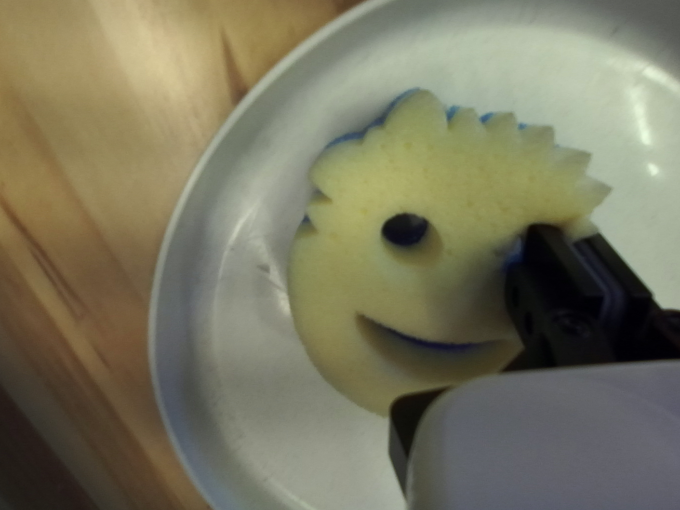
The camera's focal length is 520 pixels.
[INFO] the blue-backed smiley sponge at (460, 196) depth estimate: 14.4 cm.
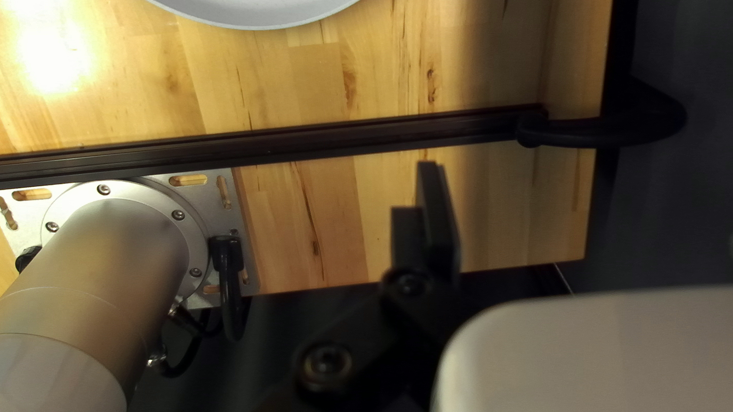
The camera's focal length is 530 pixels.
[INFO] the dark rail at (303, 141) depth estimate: 38.5 cm.
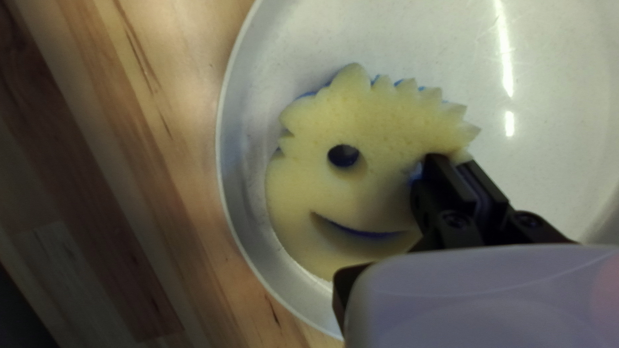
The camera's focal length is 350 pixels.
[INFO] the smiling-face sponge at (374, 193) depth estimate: 15.6 cm.
